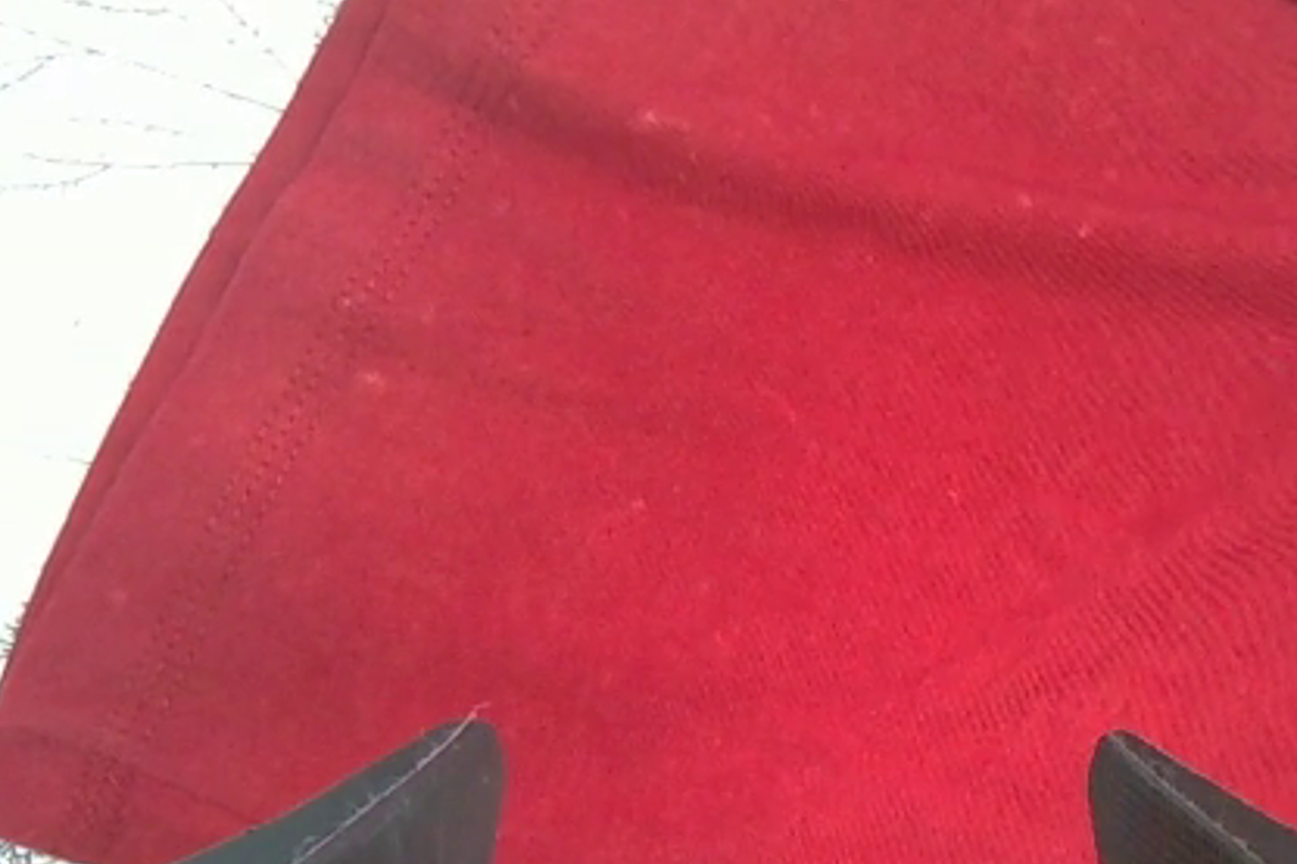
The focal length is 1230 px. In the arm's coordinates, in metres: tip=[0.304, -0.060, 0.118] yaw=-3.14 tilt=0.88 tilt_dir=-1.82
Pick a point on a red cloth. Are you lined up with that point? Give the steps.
Red cloth: pixel (852, 332)
Going straight down, the gripper lands at: (646, 681)
Error right in the picture ≈ 0.042 m
Error up in the picture ≈ 0.071 m
Picture right, in the arm's axes = (cos(yaw), sin(yaw)) = (cos(-3.14), sin(-3.14)) = (-1.000, -0.002)
Picture up, in the arm's axes = (-sin(yaw), cos(yaw)) = (0.002, -1.000)
Move = error right · picture right + error up · picture up = 0.042 · (-1.000, -0.002) + 0.071 · (0.002, -1.000) = (-0.042, -0.071) m
Target = tip + move = (0.304, -0.060) + (-0.042, -0.071) = (0.262, -0.131) m
Distance to move = √((-0.042)² + (-0.071)²) = 0.082 m
Lined up (within 0.02 m)? 0.082 ≥ 0.02, so no
